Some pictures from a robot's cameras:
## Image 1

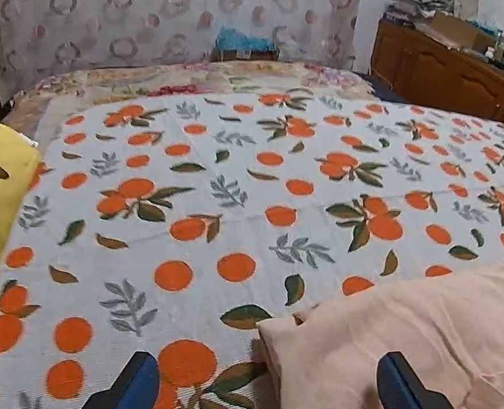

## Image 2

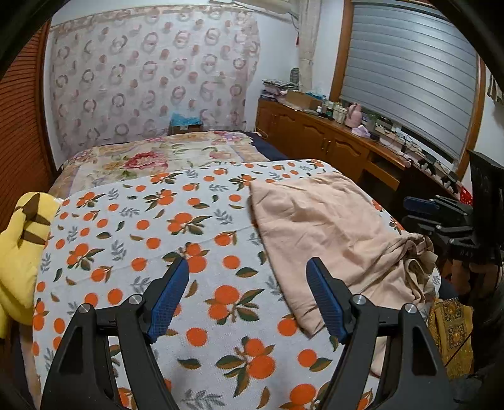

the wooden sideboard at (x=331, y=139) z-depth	140.6 centimeters
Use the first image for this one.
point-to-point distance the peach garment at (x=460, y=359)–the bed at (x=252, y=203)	16.0 centimeters
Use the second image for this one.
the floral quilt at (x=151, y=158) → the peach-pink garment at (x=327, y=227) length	103.7 centimeters
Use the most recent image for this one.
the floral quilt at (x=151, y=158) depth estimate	99.0 centimeters
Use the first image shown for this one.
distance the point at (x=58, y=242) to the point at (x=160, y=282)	7.7 centimeters
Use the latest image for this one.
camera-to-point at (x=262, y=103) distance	206.7 centimeters
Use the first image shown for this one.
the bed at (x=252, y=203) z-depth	24.0 centimeters
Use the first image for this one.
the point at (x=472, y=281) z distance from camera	17.6 centimeters
